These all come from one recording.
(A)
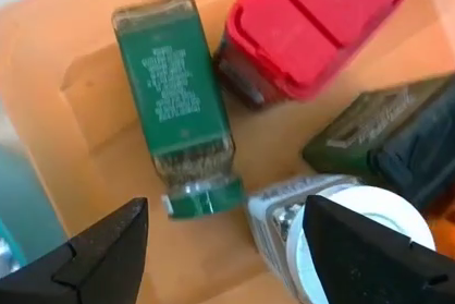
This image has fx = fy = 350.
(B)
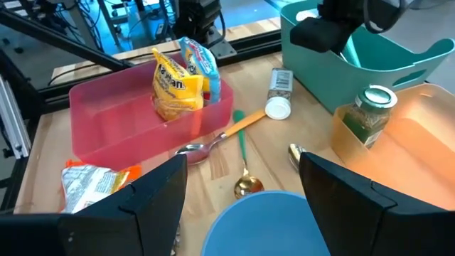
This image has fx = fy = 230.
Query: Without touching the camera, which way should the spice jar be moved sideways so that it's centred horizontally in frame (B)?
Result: left
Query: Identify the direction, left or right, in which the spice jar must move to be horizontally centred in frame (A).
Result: right
